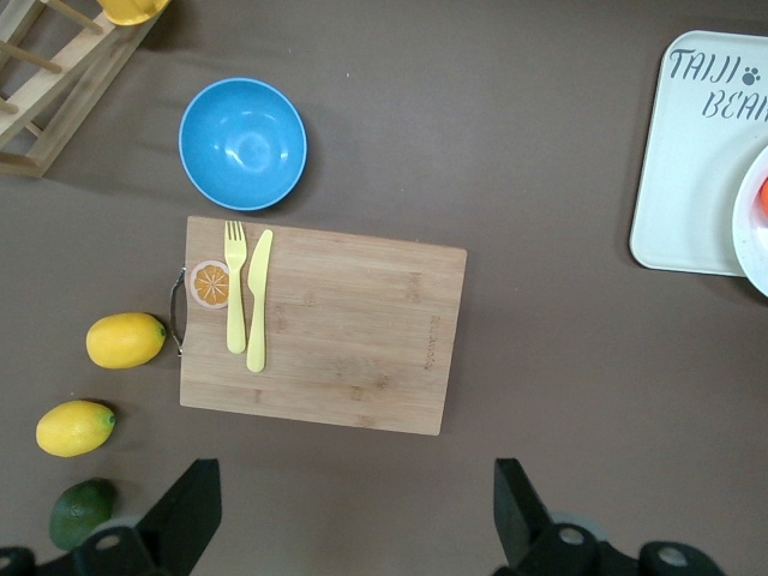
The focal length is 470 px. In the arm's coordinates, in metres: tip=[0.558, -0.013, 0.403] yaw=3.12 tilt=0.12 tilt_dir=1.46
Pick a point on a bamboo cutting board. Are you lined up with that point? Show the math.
Bamboo cutting board: pixel (364, 309)
Spot straight below the gripper: (382, 274)
Offset right in the picture: about -0.023 m
Offset up in the picture: about -0.041 m
Picture right, in the arm's axes = (cos(yaw), sin(yaw)) = (cos(3.12), sin(3.12)) = (-1.000, 0.022)
Picture up, in the arm's axes = (-sin(yaw), cos(yaw)) = (-0.022, -1.000)
Move = offset right * picture right + offset up * picture up = -0.023 * (-1.000, 0.022) + (-0.041) * (-0.022, -1.000) = (0.024, 0.040) m
Goal = tip + move = (0.558, -0.013) + (0.024, 0.040) = (0.582, 0.027) m
Distance to move = sqrt(0.024^2 + 0.040^2) = 0.047 m
Lined up (within 0.02 m)? 0.047 >= 0.02, so no
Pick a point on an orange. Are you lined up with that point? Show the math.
Orange: pixel (209, 276)
Spot straight below the gripper: (382, 274)
Offset right in the picture: about -0.206 m
Offset up in the picture: about 0.004 m
Picture right, in the arm's axes = (cos(yaw), sin(yaw)) = (cos(3.12), sin(3.12)) = (-1.000, 0.022)
Picture up, in the arm's axes = (-sin(yaw), cos(yaw)) = (-0.022, -1.000)
Move = offset right * picture right + offset up * picture up = -0.206 * (-1.000, 0.022) + 0.004 * (-0.022, -1.000) = (0.206, -0.009) m
Goal = tip + move = (0.558, -0.013) + (0.206, -0.009) = (0.764, -0.022) m
Distance to move = sqrt(0.206^2 + (-0.009)^2) = 0.206 m
Lined up (within 0.02 m)? 0.206 >= 0.02, so no
